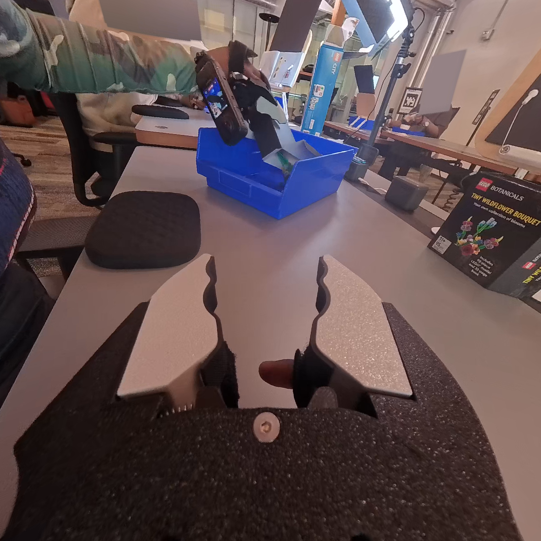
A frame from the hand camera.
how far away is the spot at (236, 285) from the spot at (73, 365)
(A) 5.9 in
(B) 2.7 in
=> A
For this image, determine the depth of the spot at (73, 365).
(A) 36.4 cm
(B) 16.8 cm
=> B
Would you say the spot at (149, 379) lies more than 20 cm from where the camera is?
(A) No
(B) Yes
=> A
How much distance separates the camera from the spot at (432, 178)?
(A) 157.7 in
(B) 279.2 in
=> A
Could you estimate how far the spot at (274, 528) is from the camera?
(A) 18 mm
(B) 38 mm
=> B
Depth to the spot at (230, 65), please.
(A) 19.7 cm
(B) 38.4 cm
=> B
